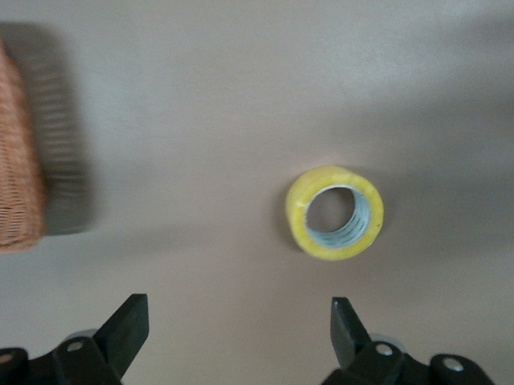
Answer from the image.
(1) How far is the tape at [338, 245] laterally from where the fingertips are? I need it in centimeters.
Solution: 10.8 centimeters to the right
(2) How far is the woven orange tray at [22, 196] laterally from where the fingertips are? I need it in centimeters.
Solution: 23.8 centimeters to the left
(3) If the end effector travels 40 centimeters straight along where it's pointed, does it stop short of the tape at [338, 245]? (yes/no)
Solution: no
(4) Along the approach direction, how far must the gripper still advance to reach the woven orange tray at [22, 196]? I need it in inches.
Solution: 6.4 inches
